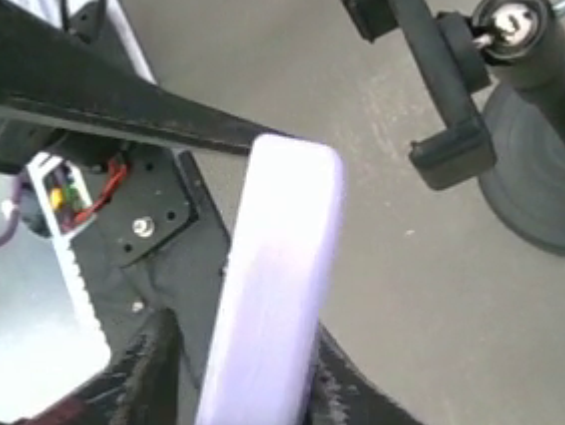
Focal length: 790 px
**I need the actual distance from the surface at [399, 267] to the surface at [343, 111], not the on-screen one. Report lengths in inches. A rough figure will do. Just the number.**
4

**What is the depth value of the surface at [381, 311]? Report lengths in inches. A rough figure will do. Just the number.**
17

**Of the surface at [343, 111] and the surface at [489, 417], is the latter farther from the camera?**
no

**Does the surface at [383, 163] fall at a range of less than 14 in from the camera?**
no

